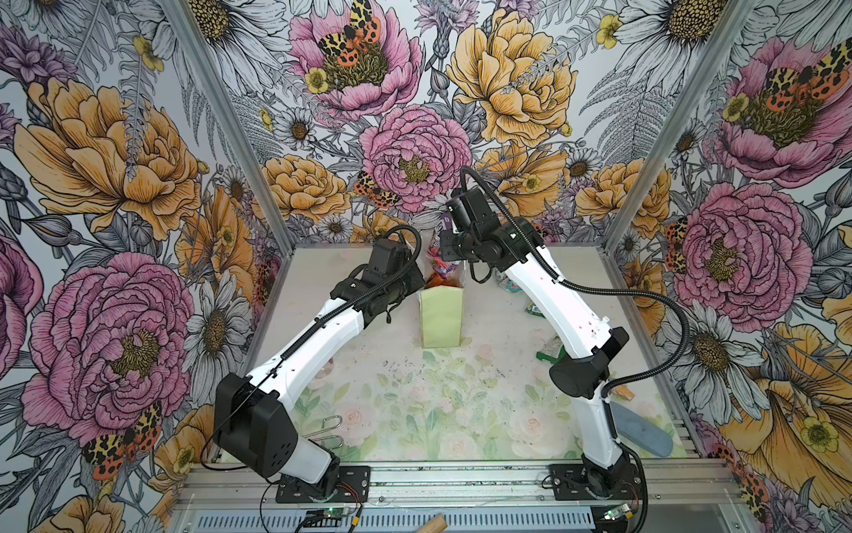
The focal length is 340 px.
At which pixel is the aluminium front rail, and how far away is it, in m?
(534, 477), 0.788 m
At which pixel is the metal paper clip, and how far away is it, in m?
(314, 435), 0.826 m
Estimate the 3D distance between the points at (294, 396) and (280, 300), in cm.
70.7
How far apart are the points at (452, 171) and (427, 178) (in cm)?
8.3
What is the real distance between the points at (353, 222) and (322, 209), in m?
0.112
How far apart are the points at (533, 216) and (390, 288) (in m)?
0.728
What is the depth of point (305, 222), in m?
1.205
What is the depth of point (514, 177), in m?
1.066
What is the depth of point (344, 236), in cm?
125.3
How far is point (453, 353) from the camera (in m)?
0.965
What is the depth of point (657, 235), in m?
1.021
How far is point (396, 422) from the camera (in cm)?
84.2
